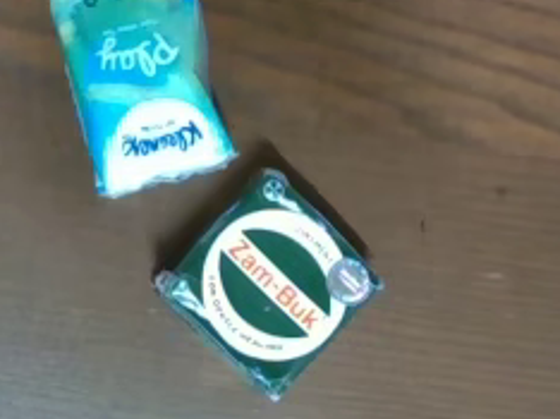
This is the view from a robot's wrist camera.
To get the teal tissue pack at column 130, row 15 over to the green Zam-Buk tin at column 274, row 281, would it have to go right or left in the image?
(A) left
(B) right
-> (B)
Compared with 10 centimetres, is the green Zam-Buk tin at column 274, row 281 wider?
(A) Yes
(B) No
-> (B)
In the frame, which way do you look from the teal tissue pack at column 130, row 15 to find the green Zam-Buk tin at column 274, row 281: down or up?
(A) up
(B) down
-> (B)
